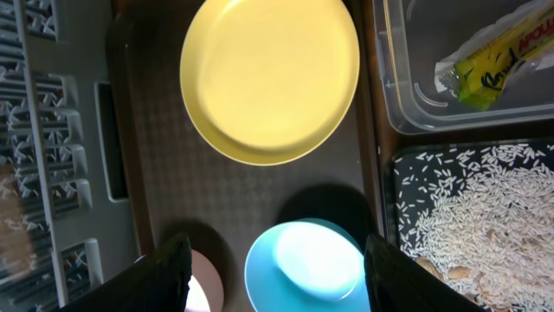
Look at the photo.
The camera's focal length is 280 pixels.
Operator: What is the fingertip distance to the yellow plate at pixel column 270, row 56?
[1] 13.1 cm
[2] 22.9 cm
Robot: 2
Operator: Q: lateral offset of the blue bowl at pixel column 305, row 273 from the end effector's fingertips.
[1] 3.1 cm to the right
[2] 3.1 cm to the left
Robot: 1
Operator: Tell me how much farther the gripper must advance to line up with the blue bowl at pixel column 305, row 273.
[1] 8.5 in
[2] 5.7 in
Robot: 2
